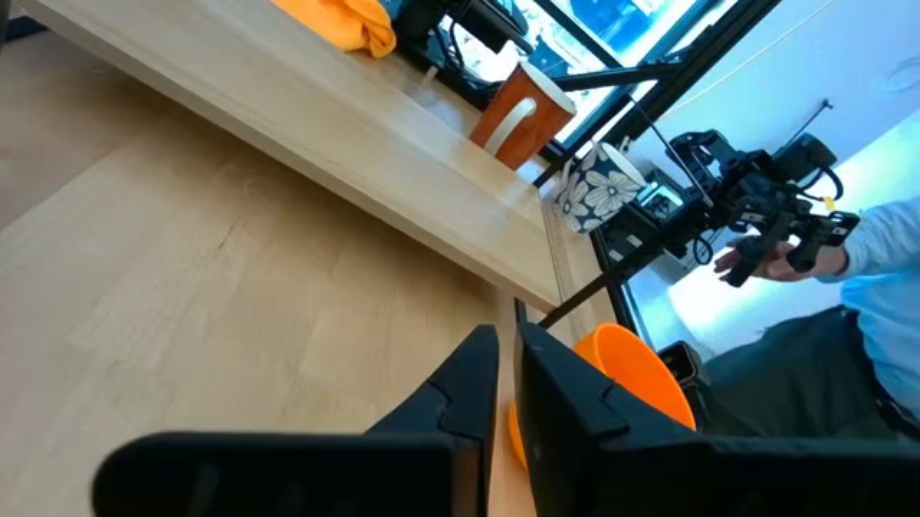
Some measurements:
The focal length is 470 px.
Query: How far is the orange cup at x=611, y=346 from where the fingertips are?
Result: Around 8.8 inches
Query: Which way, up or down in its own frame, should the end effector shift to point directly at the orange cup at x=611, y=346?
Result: Down
